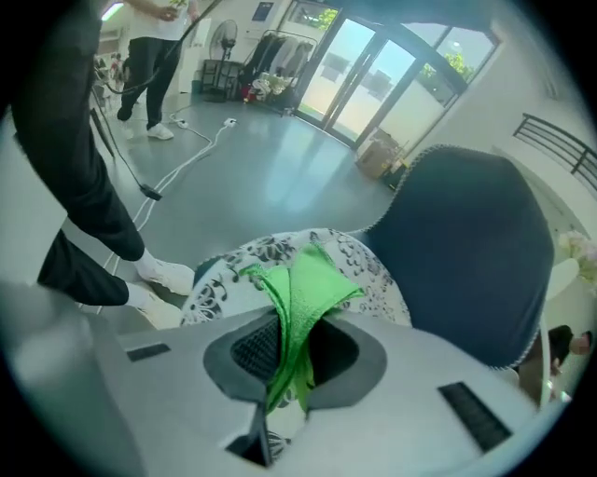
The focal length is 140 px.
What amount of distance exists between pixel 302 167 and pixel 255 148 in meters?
0.500

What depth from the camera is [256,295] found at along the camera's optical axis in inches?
6.29

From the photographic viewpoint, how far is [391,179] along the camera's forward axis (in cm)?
225.4

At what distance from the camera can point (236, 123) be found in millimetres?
1284

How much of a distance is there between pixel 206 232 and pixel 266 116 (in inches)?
83.74

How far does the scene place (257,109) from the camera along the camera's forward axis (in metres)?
1.814

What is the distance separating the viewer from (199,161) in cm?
80.7

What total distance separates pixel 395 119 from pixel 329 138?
1339 millimetres

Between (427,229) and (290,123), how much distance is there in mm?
2603

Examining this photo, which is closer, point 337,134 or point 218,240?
point 218,240

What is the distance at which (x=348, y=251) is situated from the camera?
24.6 cm

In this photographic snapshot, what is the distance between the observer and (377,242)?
1.023 ft

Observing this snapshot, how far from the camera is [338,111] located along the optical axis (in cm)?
211.9

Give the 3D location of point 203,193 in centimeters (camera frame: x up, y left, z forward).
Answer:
(25.6, 55.1, 71.9)

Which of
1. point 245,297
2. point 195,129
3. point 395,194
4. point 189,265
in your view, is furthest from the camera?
point 195,129

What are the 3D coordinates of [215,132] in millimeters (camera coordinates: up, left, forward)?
(992, 786, 1043)

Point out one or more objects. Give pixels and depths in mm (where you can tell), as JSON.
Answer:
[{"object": "green cloth", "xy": [298, 289]}, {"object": "patterned seat", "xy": [368, 270], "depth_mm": 250}, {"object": "dark blue backrest", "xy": [466, 252]}]

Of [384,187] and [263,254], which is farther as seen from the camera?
[384,187]
